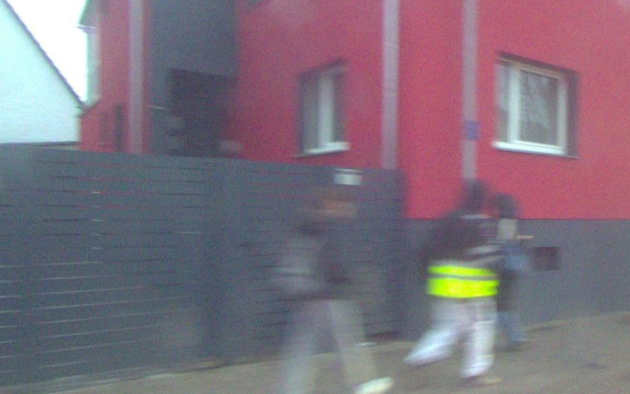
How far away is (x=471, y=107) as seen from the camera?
732 centimetres

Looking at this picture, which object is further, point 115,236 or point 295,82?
point 295,82

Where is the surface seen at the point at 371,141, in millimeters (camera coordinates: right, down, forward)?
(718, -657, 8052)

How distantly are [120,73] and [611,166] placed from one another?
30.1 feet

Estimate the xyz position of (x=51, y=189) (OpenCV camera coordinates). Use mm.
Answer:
(-2026, -50, 5357)

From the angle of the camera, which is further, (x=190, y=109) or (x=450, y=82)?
(x=190, y=109)

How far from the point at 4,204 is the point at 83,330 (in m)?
1.11

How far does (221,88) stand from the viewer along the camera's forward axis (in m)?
12.7

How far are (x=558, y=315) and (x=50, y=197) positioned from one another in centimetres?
658

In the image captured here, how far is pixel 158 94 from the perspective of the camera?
1130cm

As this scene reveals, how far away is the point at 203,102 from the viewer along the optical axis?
1276cm

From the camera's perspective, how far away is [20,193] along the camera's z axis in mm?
5262

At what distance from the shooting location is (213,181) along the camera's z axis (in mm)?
6073

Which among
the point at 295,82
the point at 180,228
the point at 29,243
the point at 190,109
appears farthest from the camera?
the point at 190,109

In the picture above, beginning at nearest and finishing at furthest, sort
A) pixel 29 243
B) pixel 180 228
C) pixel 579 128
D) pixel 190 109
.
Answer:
pixel 29 243 < pixel 180 228 < pixel 579 128 < pixel 190 109

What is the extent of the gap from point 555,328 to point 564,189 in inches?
75.6

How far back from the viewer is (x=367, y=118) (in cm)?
818

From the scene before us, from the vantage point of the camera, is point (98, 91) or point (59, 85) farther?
point (59, 85)

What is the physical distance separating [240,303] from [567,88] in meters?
5.86

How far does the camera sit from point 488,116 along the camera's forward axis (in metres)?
7.89

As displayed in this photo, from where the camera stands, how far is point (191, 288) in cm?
598

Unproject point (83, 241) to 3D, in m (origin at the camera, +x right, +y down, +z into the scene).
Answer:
(-1.85, 0.35, 5.53)

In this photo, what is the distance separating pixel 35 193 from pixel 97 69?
1080 cm
